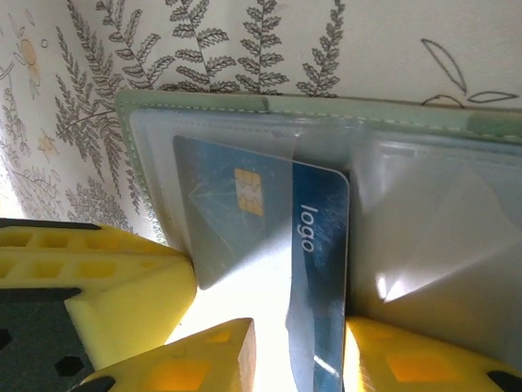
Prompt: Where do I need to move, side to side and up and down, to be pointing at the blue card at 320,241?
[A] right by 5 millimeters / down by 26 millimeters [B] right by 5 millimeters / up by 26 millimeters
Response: [B] right by 5 millimeters / up by 26 millimeters

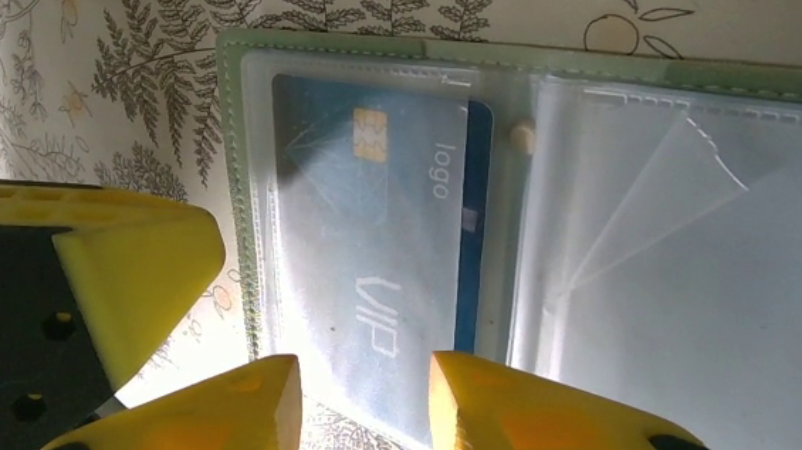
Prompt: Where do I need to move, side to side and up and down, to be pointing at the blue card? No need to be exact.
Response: right by 1 millimeter / up by 4 millimeters

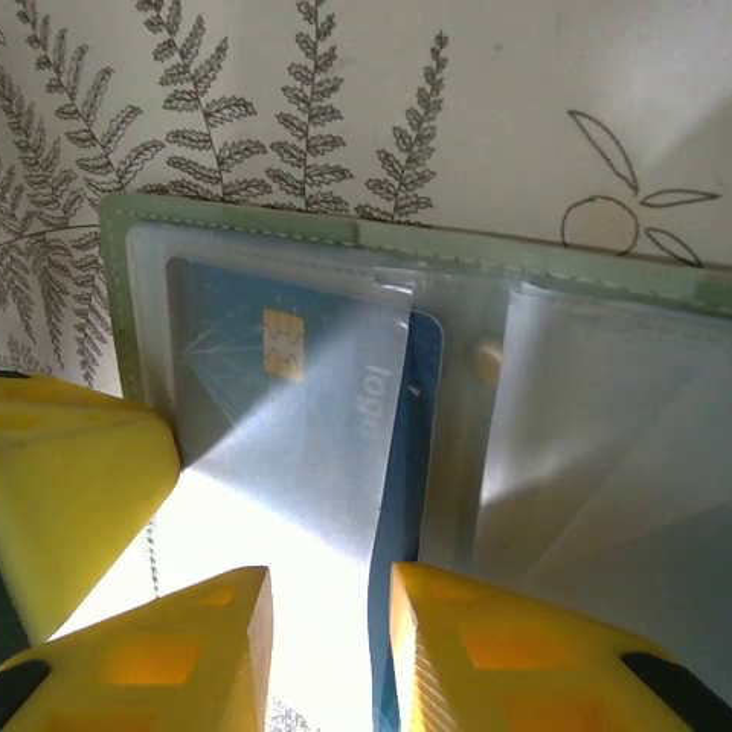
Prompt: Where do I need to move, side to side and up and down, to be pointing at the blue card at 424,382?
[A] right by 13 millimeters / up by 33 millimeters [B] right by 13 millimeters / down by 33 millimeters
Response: [A] right by 13 millimeters / up by 33 millimeters

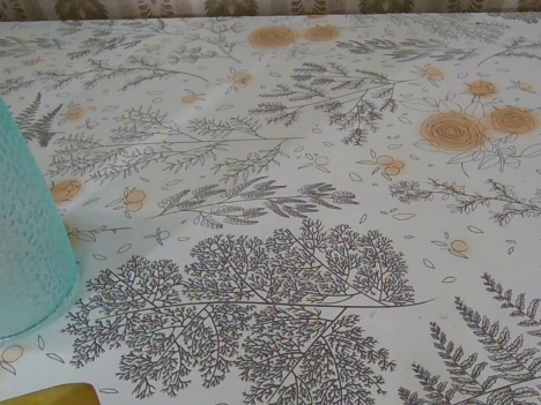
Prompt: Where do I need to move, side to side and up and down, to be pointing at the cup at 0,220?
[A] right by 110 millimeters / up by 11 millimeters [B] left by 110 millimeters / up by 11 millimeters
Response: [B] left by 110 millimeters / up by 11 millimeters

